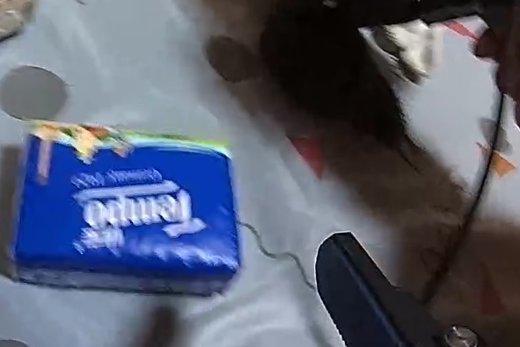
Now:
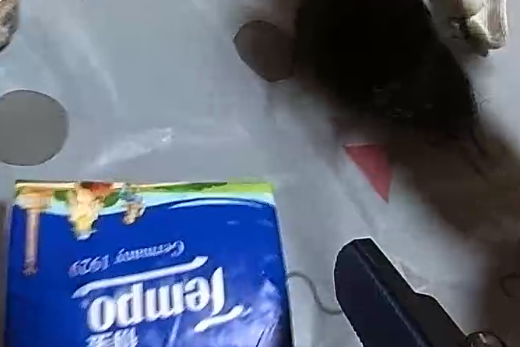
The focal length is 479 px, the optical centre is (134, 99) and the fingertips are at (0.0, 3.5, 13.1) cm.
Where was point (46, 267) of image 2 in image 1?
[54, 178]
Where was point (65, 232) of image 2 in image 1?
[70, 155]
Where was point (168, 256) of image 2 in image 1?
[148, 178]
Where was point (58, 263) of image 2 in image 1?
[63, 175]
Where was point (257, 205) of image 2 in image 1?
[217, 155]
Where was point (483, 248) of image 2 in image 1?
[406, 228]
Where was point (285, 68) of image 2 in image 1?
[246, 72]
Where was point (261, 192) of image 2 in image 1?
[220, 147]
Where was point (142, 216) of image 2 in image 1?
[130, 153]
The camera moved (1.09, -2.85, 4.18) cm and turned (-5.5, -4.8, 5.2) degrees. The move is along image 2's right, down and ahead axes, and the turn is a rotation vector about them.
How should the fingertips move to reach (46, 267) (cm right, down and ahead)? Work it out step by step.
In image 1: (54, 178)
Lens distortion: large, but it mostly cancels out here
Without the rotation = (54, 178) rotated by (5.5, 4.8, -5.2) degrees = (101, 136)
Disparity in y = 136 - 267 = -131 px
Pixels from centre = 136 - 99 = 37 px
Depth = (focal length * move down - pixels from centre * move ahead) / disparity = (479 * (-2.85) - 37 * 4.18) / (-131) = (-1365.15 - 154.66) / (-131) = -1519.81 / (-131) = 11.6 cm
Right of the camera: about -2.3 cm
Down from the camera: about 4.3 cm
Offset = (right, down, depth) - fingertips = (-2.3, 4.3, 11.6) - (0.0, 3.5, 13.1) = (-2.3, 0.8, -1.5) cm
Between the fingers? maybe
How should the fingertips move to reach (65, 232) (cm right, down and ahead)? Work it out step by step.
In image 1: (70, 155)
Lens distortion: small
Without the rotation = (70, 155) rotated by (5.5, 4.8, -5.2) degrees = (114, 112)
Disparity in y = 112 - 232 = -120 px
Pixels from centre = 112 - 99 = 13 px
Depth = (focal length * move down - pixels from centre * move ahead) / disparity = (479 * (-2.85) - 13 * 4.18) / (-120) = (-1365.15 - 54.34) / (-120) = -1419.49 / (-120) = 11.8 cm
Right of the camera: about -1.8 cm
Down from the camera: about 3.4 cm
Offset = (right, down, depth) - fingertips = (-1.8, 3.4, 11.8) - (0.0, 3.5, 13.1) = (-1.8, -0.1, -1.3) cm
Between the fingers? yes
